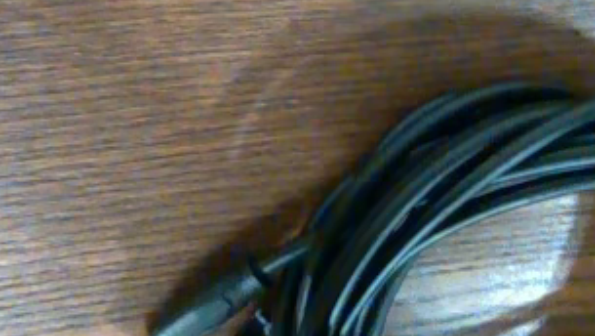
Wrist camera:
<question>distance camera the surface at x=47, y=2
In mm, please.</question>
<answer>About 91 mm.</answer>
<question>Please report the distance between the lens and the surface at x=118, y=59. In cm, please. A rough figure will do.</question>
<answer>About 10 cm.</answer>
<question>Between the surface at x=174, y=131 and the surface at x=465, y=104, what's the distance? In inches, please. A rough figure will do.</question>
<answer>About 2 in.</answer>
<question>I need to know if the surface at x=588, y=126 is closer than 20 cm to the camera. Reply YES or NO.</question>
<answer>YES.</answer>
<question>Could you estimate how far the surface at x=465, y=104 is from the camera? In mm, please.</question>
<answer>About 104 mm.</answer>
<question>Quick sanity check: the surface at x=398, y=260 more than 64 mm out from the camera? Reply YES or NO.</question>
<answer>YES.</answer>
